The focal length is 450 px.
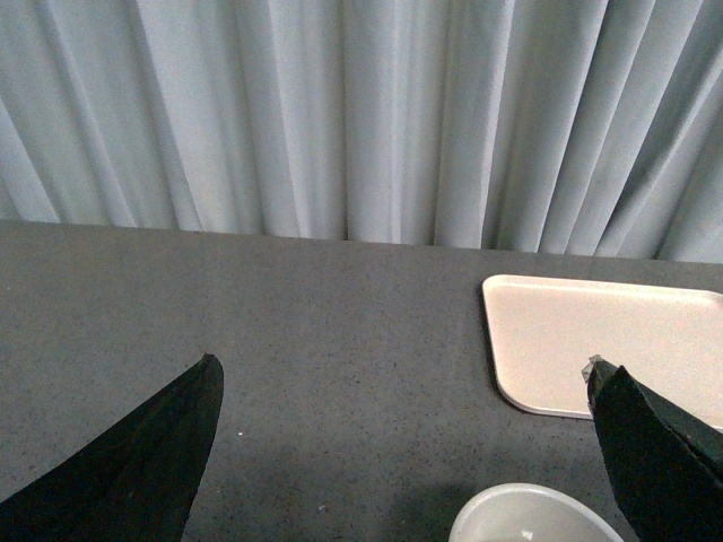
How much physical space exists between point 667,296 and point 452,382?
1.093 ft

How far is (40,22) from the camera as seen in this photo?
0.554 meters

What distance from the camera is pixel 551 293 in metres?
0.566

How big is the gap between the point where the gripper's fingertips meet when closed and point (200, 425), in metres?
0.043

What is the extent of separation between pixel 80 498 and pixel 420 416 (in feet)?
1.171

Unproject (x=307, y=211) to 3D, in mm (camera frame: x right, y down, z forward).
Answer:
(-80, -99, 680)

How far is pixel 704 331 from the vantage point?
508mm

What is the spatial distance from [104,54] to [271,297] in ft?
1.265

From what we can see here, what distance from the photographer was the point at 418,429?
15.04 inches

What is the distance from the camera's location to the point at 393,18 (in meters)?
0.503

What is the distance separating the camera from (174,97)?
0.574m

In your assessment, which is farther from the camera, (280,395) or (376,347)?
(376,347)

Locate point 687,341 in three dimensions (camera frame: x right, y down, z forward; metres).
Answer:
(0.359, 0.070, 0.491)

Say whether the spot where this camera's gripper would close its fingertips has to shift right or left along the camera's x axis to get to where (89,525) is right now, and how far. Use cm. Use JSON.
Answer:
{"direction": "left", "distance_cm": 4.5}

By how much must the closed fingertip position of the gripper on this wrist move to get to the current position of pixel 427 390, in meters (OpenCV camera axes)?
(0.053, 0.084, 0.320)

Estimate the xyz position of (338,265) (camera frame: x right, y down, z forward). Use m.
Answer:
(-0.032, -0.016, 0.634)

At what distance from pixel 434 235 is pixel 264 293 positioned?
277 mm

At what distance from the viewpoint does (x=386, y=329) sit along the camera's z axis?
502mm

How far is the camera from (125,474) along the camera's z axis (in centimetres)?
6.7

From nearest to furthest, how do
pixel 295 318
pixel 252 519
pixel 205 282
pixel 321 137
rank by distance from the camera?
1. pixel 252 519
2. pixel 295 318
3. pixel 205 282
4. pixel 321 137

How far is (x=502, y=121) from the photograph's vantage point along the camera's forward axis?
1.901 ft

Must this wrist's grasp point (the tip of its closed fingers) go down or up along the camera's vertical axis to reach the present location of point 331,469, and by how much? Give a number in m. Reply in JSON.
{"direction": "down", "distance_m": 0.126}

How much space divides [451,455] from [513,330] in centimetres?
18.9

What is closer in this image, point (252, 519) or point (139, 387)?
point (252, 519)

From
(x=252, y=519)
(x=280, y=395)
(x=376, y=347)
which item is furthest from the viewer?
(x=376, y=347)

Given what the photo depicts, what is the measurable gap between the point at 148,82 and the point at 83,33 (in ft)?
0.318
